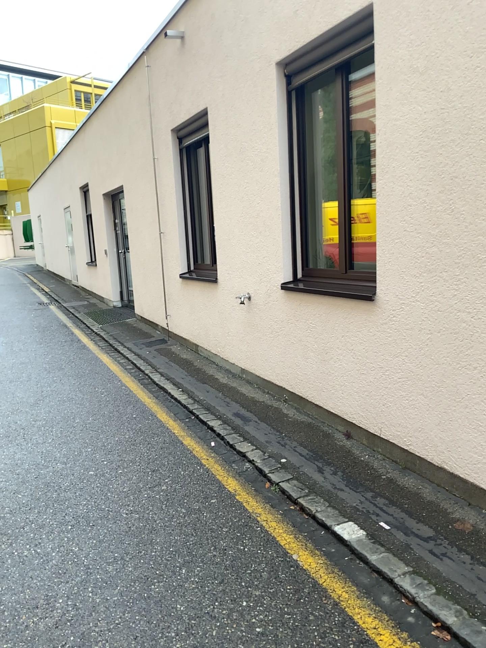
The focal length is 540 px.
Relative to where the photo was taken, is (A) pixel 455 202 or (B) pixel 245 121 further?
(B) pixel 245 121

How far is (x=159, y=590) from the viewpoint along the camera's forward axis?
2.34m

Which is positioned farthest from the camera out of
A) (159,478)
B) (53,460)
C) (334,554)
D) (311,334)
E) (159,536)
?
(311,334)

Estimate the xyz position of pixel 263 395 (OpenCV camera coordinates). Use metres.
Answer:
(0.19, 0.69, 4.77)

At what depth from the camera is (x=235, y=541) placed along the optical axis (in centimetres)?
269

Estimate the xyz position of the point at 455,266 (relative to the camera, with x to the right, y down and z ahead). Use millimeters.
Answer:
(1101, -263, 2770)

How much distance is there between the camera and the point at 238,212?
497 centimetres

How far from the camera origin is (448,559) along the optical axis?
2438 millimetres

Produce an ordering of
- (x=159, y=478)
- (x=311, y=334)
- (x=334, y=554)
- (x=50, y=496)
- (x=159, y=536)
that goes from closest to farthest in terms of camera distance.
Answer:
1. (x=334, y=554)
2. (x=159, y=536)
3. (x=50, y=496)
4. (x=159, y=478)
5. (x=311, y=334)

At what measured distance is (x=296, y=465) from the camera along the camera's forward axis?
3480 millimetres

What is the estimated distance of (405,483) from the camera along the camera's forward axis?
312 cm

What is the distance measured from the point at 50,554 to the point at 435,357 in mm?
2236

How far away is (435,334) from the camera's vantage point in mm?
2967

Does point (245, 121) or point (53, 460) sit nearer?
point (53, 460)

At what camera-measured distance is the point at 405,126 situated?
9.81ft

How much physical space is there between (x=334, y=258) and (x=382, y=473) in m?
1.60

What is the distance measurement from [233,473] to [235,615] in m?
1.29

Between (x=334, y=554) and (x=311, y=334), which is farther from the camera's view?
(x=311, y=334)

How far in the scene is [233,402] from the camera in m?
4.67

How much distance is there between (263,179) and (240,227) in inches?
23.1

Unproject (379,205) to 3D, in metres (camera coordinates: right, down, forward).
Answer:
(0.82, -0.67, 3.22)

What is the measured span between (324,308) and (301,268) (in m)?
0.52

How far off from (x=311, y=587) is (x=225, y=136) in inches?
152
